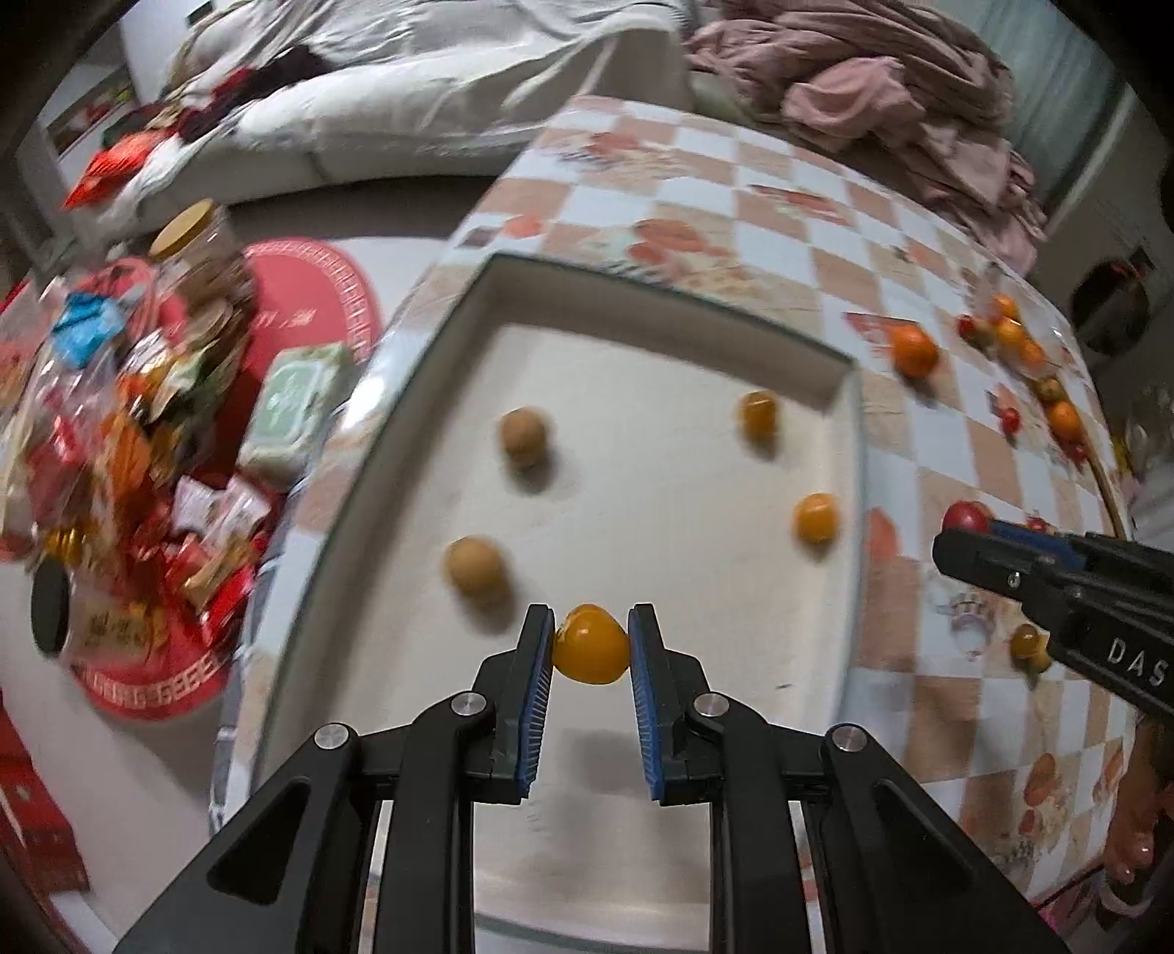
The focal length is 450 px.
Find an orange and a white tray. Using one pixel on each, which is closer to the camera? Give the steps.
Orange: at (588, 650), depth ≈ 11.0 cm
White tray: at (654, 505), depth ≈ 20.3 cm
Comparison: 11.0 < 20.3
Closer to the camera: orange
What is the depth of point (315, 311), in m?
0.486
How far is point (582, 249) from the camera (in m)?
0.271
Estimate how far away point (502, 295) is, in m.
0.240
